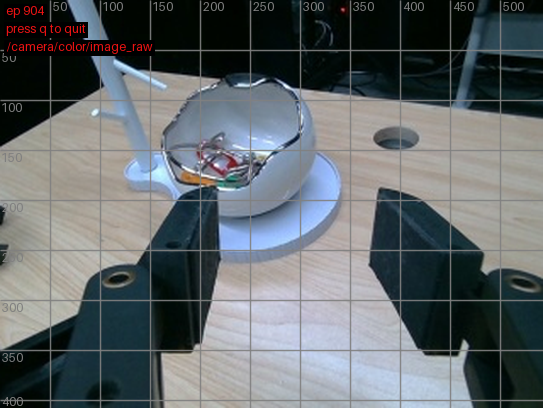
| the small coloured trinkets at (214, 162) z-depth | 37.0 centimeters. |
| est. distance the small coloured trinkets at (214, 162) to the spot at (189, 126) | 4.2 centimeters. |
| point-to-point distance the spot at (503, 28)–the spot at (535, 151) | 132.3 centimeters. |
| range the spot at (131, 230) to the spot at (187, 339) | 32.6 centimeters. |
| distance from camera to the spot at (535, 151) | 37.4 centimeters. |
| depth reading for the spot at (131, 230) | 37.7 centimeters. |
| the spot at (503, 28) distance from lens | 138.4 centimeters. |
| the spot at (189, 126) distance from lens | 35.7 centimeters. |
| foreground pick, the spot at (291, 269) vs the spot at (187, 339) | The spot at (187, 339). |
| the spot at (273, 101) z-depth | 34.0 centimeters. |
